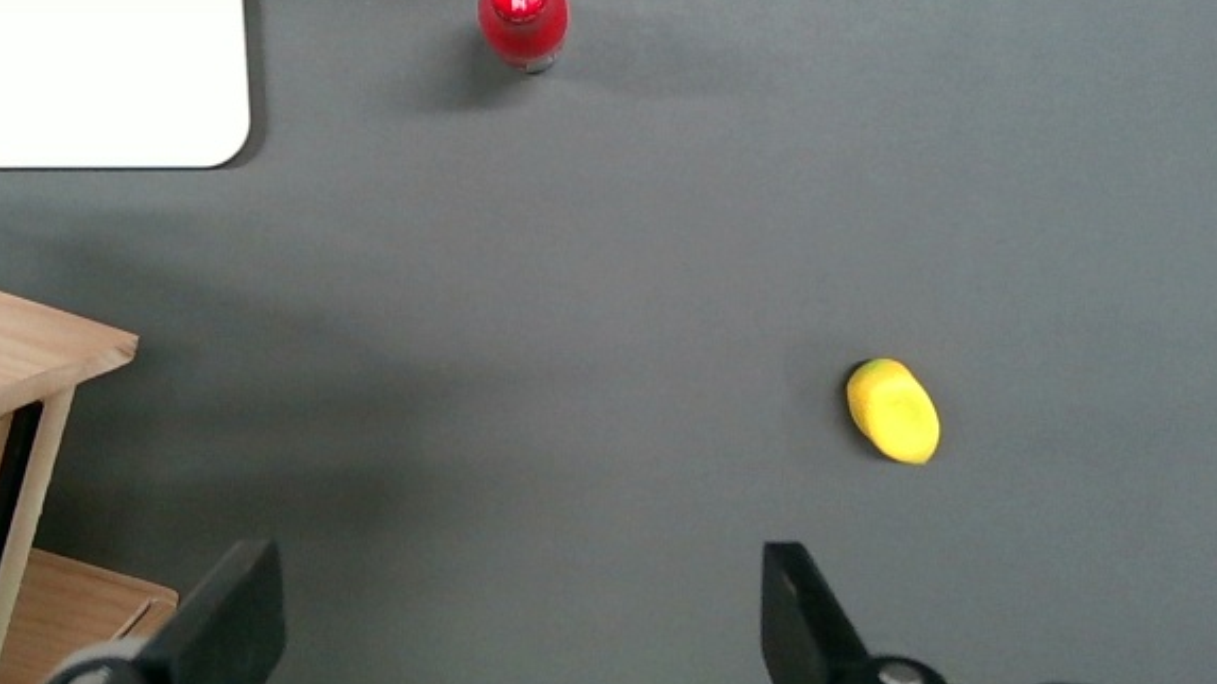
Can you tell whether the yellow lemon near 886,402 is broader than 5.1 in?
no
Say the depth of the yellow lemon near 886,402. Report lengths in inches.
23.0
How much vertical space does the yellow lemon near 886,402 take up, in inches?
1.9
